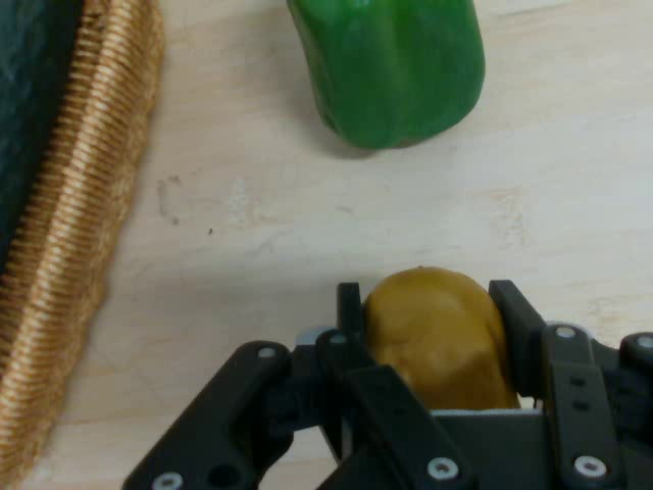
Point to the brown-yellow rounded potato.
(439, 331)
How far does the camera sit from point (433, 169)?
approx. 255mm
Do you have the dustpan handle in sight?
no
